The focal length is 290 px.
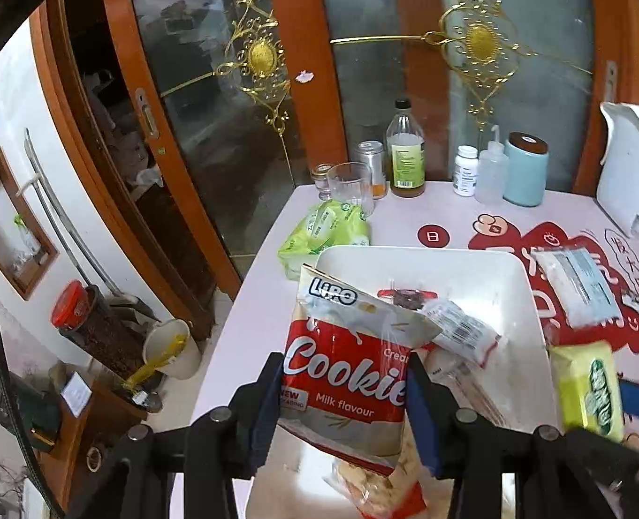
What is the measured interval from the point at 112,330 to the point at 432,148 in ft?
4.154

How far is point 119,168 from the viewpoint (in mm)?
863

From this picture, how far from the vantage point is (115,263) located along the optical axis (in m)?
1.021

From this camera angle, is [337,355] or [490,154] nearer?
[337,355]

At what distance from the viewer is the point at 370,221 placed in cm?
52.0

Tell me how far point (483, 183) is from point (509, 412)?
0.427 meters

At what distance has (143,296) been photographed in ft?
3.754

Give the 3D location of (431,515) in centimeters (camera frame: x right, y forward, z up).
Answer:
(8.7, 14.8, -20.3)

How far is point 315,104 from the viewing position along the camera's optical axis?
538mm

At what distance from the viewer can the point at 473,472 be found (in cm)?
4.6

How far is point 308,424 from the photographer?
0.320ft

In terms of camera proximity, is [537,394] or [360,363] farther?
[537,394]

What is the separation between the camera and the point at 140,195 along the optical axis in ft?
3.169

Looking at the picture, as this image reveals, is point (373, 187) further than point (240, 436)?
Yes

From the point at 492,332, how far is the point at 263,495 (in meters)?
0.281

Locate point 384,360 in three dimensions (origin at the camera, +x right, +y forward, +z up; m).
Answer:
(0.026, 0.107, -0.040)

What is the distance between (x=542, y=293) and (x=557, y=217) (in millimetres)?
244

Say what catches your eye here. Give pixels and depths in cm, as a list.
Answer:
- glossy red-and-white cookie packet (348, 369): 10.6 cm
